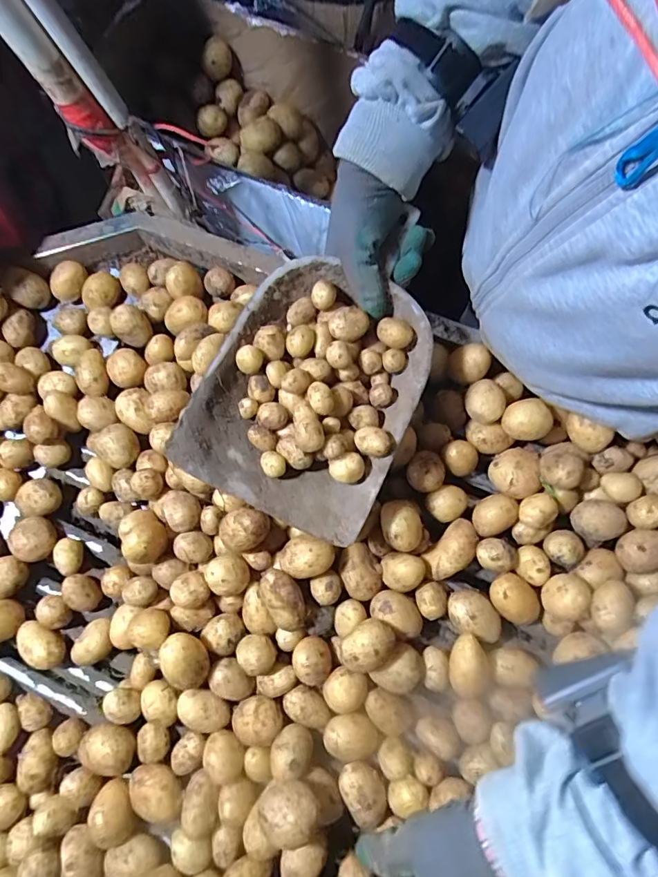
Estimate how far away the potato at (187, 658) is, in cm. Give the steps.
Endpoints: (181, 632), (181, 691)
True size: about 5.8 cm
Size in pixels = 691 - 632 = 59 px
Focal length: about 480 px
Distance = focal length * true size / size in pixels = 480 * 5.8 / 59 = 47.2 cm
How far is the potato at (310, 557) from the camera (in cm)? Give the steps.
Endpoints: (279, 557), (335, 557)
True size: about 5.6 cm
Size in pixels = 335 - 279 = 56 px
Distance = focal length * true size / size in pixels = 480 * 5.6 / 56 = 48.0 cm
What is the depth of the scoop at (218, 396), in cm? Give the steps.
Endpoints: (401, 288), (283, 523)
True size: about 24.6 cm
Size in pixels = sqrt((401 - 283)^2 + (523 - 288)^2) = 263 px
Distance = focal length * true size / size in pixels = 480 * 24.6 / 263 = 44.9 cm
